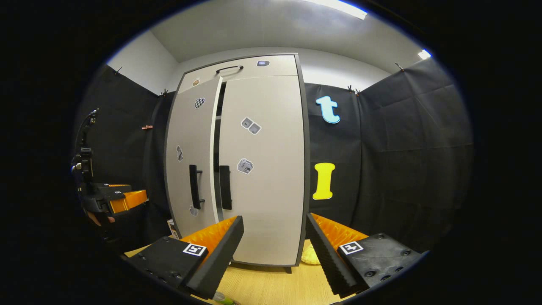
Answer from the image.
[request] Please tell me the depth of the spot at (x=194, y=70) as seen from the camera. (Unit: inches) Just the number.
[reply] 17.4
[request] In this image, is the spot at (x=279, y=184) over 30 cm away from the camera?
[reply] Yes
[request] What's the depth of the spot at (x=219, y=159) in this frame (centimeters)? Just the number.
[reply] 36.3
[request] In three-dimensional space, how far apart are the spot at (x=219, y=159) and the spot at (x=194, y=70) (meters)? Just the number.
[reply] 0.523
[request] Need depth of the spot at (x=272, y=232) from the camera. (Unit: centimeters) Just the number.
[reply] 36.0
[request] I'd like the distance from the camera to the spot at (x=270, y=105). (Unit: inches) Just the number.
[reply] 14.6
